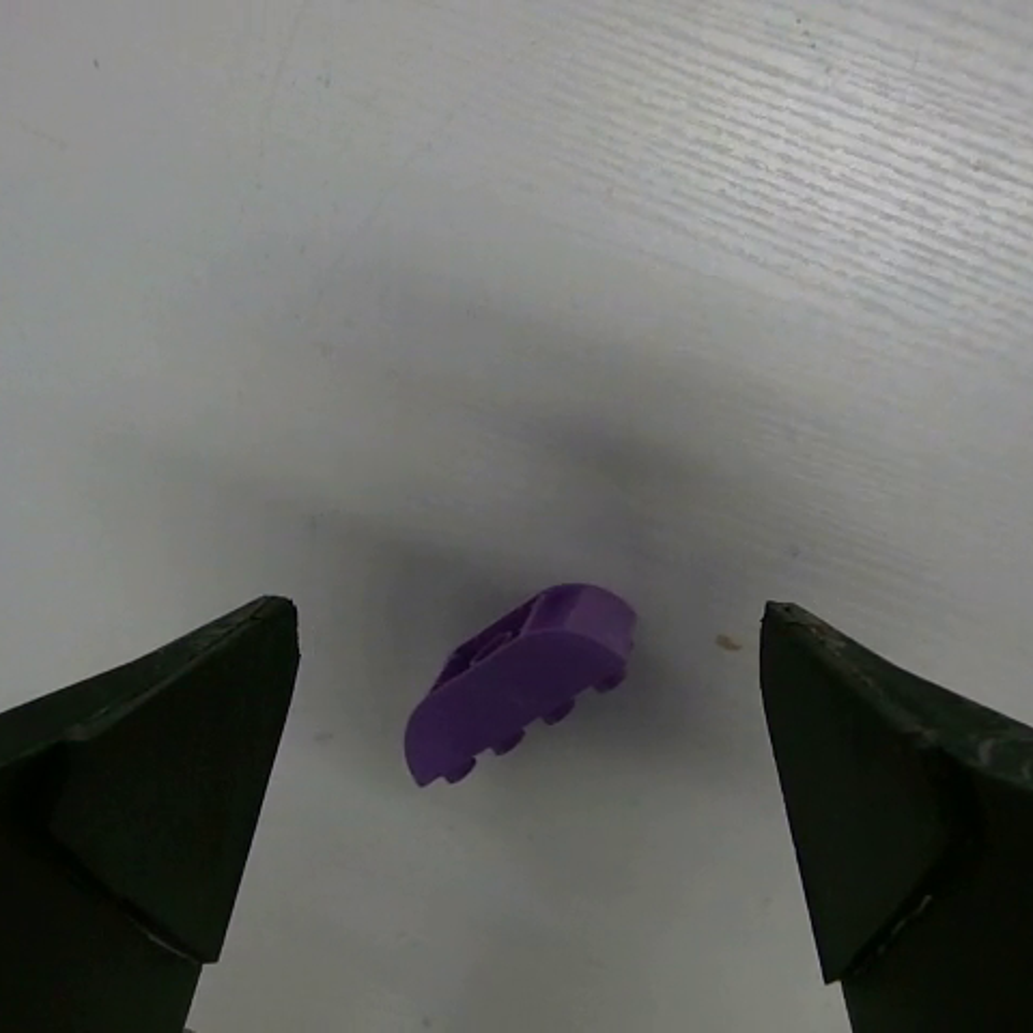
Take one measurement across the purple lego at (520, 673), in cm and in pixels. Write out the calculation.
Real size ≈ 6.6 cm
Endpoints: (405, 743), (631, 607)
Size in the image = √((631 - 405)² + (743 - 607)²) = 264 px
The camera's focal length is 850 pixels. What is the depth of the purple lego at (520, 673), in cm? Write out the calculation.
Distance from the camera = focal length · real size / size in the image = 850 · 6.6 / 264 = 21.2 cm
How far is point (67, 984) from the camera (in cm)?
8.2
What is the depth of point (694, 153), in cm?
19.0
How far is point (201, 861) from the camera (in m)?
0.111
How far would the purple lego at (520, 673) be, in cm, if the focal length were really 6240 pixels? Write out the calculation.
Distance from the camera = focal length · real size / size in the image = 6240 · 6.6 / 264 = 156.0 cm
